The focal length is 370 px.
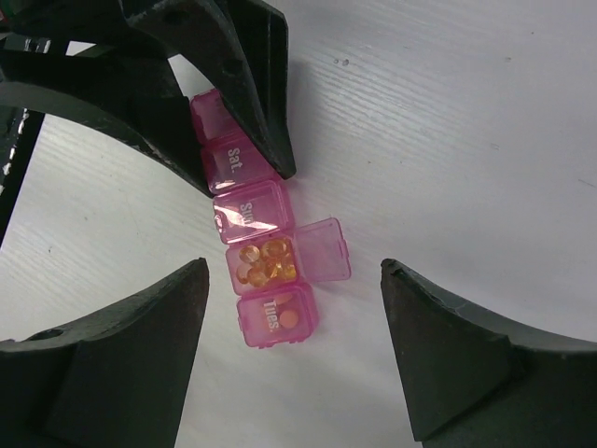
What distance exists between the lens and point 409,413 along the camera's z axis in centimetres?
11.5

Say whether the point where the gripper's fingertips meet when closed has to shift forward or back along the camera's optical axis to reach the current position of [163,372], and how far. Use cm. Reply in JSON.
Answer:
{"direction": "back", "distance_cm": 4.9}

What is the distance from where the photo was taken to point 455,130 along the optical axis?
0.615ft

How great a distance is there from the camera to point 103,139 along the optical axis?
248mm

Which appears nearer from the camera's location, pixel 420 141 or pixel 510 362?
pixel 510 362

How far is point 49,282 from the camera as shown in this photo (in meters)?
0.26

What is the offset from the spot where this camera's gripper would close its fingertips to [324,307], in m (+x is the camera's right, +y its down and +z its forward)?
(0.016, 0.030, 0.058)

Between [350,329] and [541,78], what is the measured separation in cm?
16.1

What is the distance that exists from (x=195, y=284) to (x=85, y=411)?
0.218 feet

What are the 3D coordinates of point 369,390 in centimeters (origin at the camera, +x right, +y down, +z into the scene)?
(4.0, 9.2, 20.2)

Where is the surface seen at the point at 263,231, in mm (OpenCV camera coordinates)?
(-19, 3, 194)

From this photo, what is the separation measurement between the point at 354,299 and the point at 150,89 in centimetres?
15.2

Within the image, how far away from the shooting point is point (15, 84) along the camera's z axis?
0.12 metres

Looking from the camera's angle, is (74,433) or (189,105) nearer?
(74,433)

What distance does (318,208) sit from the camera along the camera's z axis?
8.18 inches

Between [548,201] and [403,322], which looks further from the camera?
[548,201]

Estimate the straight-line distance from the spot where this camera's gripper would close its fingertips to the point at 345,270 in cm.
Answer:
5.2

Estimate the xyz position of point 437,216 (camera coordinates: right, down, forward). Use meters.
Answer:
(0.073, -0.005, 0.191)

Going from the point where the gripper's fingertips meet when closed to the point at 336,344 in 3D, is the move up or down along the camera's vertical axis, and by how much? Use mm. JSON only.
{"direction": "down", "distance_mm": 51}

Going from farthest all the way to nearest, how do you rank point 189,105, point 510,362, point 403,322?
point 189,105 > point 403,322 > point 510,362

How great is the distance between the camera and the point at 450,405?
0.275 feet

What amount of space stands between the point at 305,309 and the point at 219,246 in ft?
0.23

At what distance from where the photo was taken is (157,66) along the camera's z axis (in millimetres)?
186

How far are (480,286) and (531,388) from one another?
0.467ft

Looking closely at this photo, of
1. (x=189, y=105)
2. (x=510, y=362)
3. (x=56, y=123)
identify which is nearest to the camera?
(x=510, y=362)

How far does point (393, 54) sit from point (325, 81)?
39mm

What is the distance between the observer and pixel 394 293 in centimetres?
13.2
